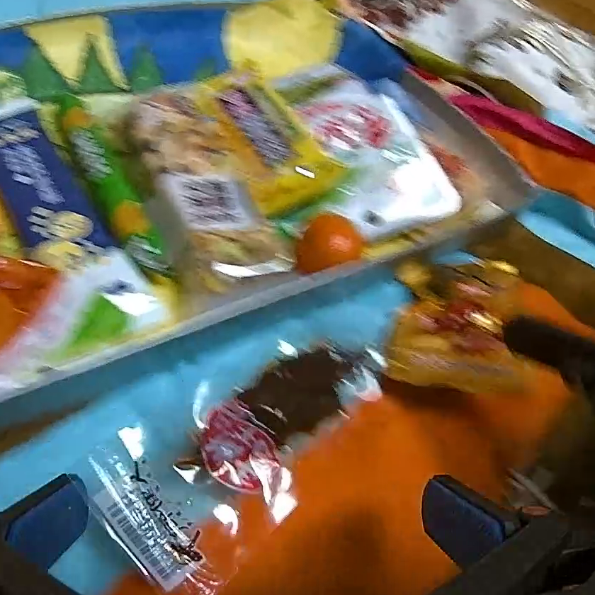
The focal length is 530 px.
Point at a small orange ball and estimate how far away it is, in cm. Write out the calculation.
Position in the image: (326, 243)
Endpoints: (295, 249), (360, 232)
Size in pixels = √((360 − 295)² + (249 − 232)²) = 67 px
True size ≈ 3.0 cm
Depth = focal length × true size / size in pixels = 530 × 3.0 / 67 = 23.7 cm
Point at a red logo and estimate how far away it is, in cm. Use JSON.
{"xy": [244, 448], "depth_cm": 18.7}
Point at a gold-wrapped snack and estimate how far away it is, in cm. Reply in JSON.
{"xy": [451, 321], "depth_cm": 21.6}
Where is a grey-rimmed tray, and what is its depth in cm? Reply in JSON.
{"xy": [110, 356], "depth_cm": 16.5}
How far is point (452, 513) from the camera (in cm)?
11.6
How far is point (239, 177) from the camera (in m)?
0.22
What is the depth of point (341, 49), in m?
0.35
